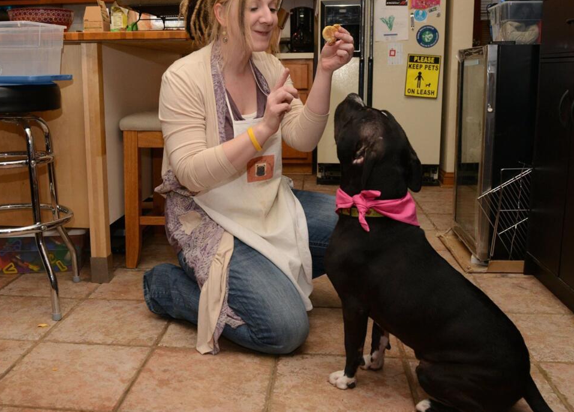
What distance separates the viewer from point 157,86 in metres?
3.07

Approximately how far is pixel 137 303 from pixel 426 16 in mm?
3035

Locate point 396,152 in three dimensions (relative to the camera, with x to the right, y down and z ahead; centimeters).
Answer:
(25, -12, 138)

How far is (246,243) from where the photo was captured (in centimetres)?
179

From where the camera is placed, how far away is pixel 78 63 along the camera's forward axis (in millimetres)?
2236

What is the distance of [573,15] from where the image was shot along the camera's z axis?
6.65 feet

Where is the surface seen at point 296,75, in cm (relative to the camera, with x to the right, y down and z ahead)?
(7, -97, 460)

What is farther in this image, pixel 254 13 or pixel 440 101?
pixel 440 101

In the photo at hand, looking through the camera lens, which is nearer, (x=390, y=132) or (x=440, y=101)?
(x=390, y=132)

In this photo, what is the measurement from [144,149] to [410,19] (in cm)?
224

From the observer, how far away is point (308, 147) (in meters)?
1.94

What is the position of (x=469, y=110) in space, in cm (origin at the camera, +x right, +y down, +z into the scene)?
(81, -43, 276)

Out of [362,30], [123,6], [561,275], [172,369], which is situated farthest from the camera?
[362,30]

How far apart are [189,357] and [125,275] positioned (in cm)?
81

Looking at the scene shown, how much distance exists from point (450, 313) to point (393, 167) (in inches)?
13.3

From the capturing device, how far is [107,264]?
2.33m

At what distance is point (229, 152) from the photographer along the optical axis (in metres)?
1.64

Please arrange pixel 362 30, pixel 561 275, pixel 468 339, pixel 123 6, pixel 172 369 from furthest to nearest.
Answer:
pixel 362 30
pixel 123 6
pixel 561 275
pixel 172 369
pixel 468 339

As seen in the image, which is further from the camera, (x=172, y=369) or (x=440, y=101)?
(x=440, y=101)

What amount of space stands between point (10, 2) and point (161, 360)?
4647mm

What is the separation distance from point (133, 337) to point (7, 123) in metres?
1.00

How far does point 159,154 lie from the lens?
3.01 m

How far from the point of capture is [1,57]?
1.95m
